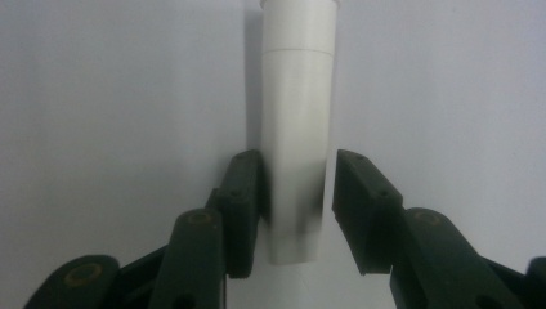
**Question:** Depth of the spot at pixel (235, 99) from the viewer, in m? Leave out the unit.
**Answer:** 0.105

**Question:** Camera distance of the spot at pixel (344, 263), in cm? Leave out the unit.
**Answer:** 13.0

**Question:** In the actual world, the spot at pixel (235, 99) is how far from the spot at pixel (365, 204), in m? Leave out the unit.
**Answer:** 0.061

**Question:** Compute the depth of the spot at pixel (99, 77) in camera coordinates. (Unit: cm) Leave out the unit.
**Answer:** 9.2

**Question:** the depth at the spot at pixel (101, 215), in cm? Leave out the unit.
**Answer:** 9.8

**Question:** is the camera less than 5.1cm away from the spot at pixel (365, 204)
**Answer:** No

